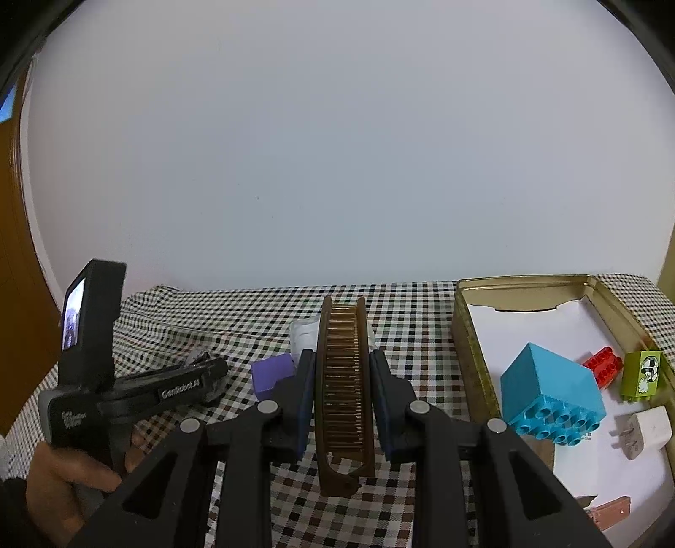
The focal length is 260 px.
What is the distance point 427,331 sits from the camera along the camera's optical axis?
0.245 metres

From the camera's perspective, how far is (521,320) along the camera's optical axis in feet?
0.744

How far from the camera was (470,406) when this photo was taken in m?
0.153

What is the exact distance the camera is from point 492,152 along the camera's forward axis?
0.768 ft

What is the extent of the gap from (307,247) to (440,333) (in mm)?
206

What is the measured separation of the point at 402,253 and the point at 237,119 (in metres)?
0.282

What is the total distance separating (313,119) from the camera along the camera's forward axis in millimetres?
256

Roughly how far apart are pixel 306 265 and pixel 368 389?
0.278 m

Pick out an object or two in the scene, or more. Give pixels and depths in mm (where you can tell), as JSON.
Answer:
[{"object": "large cyan brick", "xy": [548, 392]}, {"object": "red brick", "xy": [603, 364]}, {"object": "green block", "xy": [641, 374]}, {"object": "brown comb", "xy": [344, 392], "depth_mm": 104}, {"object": "white plug", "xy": [648, 429]}, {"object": "gold tin", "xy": [468, 362], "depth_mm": 167}]

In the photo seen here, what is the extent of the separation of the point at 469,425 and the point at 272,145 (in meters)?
0.333

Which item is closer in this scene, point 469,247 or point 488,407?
point 488,407

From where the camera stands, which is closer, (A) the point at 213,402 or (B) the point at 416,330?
(A) the point at 213,402

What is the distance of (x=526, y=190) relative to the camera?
246 millimetres

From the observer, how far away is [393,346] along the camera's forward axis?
233 millimetres

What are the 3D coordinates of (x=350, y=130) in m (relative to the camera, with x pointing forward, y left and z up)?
(0.258, -0.014, 0.182)

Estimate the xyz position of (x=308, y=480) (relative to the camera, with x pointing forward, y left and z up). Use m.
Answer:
(0.129, 0.019, -0.118)

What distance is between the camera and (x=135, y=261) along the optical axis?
43.5cm
